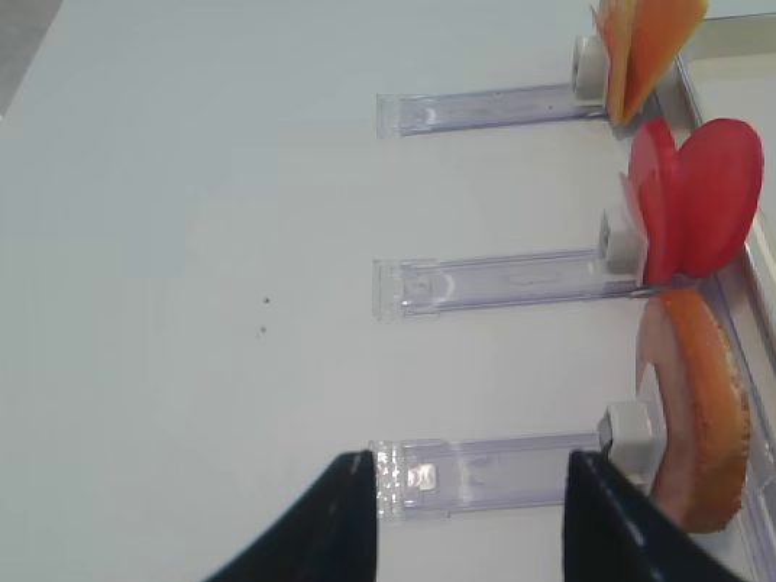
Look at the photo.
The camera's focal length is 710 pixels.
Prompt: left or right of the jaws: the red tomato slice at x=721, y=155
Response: right

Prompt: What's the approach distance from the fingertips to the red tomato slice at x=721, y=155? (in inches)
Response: 9.3 inches

